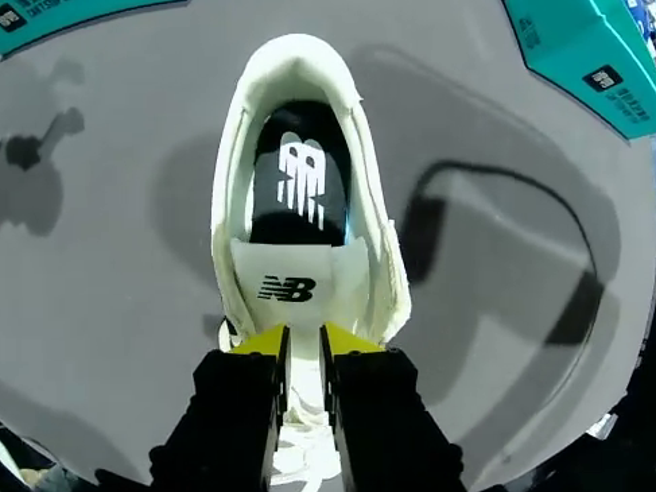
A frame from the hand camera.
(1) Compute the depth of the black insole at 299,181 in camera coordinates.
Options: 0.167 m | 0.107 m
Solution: 0.167 m
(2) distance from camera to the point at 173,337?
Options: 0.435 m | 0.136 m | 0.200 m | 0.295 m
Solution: 0.200 m
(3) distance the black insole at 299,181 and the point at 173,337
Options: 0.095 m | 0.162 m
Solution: 0.162 m
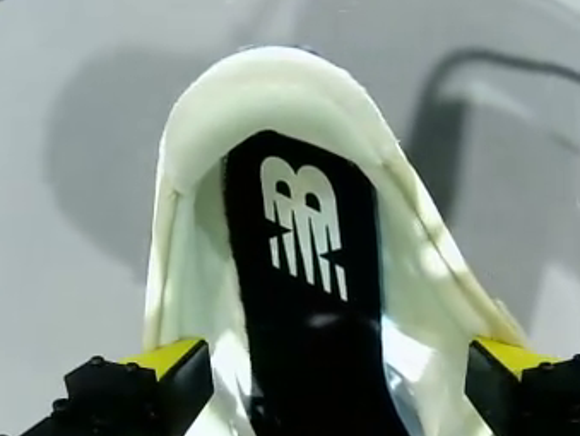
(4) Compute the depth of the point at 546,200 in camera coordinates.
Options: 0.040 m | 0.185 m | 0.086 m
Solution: 0.185 m
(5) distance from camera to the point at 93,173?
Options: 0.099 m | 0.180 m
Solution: 0.180 m
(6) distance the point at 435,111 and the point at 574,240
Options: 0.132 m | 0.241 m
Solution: 0.132 m
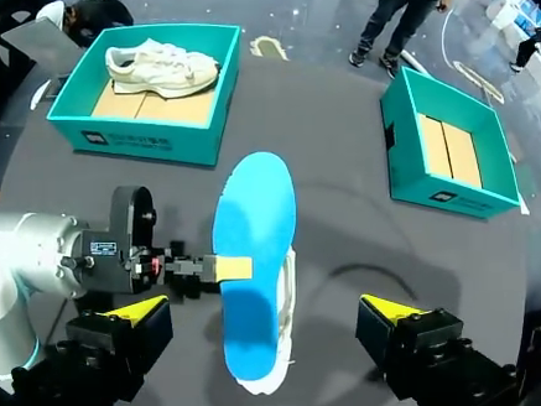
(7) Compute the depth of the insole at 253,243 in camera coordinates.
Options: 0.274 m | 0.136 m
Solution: 0.274 m
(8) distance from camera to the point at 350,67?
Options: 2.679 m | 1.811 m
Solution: 1.811 m
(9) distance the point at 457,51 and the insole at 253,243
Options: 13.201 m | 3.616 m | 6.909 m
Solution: 3.616 m
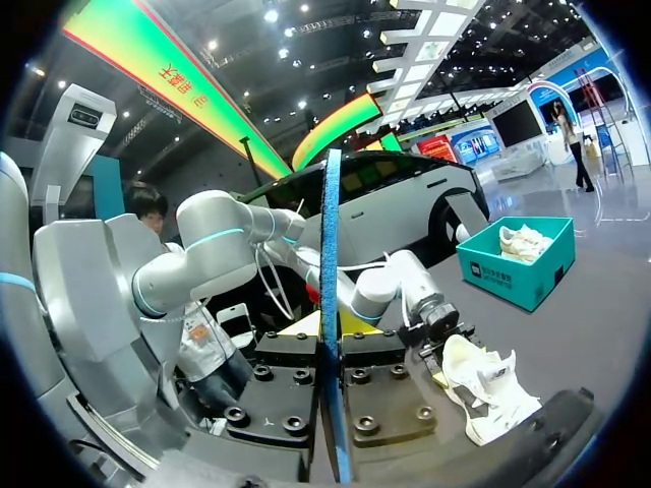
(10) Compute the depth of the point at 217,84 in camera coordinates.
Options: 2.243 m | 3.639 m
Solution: 3.639 m
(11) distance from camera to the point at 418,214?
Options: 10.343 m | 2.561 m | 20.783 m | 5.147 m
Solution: 2.561 m
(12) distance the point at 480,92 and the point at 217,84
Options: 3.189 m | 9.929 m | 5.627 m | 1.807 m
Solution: 9.929 m
